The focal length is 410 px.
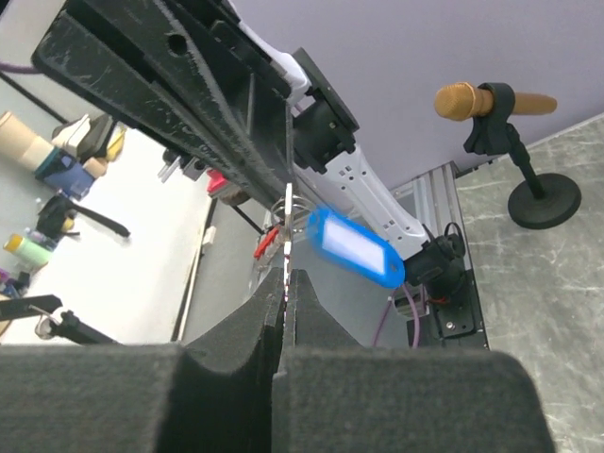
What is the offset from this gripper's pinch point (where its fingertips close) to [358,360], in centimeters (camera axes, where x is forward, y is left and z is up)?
(-11.6, -0.9, 0.7)

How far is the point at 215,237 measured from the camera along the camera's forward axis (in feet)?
10.310

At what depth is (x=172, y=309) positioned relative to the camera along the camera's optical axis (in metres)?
2.784

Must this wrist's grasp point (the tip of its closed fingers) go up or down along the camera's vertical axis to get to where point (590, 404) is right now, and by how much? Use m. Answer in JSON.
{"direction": "down", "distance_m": 0.199}

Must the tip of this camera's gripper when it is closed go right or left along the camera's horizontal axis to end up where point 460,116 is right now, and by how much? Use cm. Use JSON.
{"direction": "right", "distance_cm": 20.9}

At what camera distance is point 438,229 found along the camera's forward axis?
80.2 cm

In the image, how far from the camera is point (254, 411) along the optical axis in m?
0.055

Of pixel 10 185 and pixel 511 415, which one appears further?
pixel 10 185

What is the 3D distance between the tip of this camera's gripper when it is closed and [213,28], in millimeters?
121

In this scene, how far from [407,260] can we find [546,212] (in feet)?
0.835

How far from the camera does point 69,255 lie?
7.921ft

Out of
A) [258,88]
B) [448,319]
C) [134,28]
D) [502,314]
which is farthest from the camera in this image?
[448,319]

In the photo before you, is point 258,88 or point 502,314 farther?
point 502,314

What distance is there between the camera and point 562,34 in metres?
0.663

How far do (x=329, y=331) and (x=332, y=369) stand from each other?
5.6 cm

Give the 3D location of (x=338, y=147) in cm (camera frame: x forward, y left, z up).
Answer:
(52.2, -4.6, 10.0)

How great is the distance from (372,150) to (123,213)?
2.348 m

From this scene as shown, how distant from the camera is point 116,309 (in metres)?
2.504

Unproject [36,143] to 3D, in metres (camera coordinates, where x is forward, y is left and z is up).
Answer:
(2.566, 1.674, 0.520)

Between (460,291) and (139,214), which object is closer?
(460,291)

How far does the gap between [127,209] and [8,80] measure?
115.7cm

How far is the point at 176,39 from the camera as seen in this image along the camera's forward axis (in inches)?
6.45

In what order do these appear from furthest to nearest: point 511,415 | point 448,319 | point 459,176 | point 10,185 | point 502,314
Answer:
point 10,185 → point 459,176 → point 448,319 → point 502,314 → point 511,415

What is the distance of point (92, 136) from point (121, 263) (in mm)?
948

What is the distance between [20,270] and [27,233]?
214 millimetres

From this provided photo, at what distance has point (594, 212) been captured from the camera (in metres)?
0.627

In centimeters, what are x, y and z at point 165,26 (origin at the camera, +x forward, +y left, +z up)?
(16.1, 5.4, 7.9)
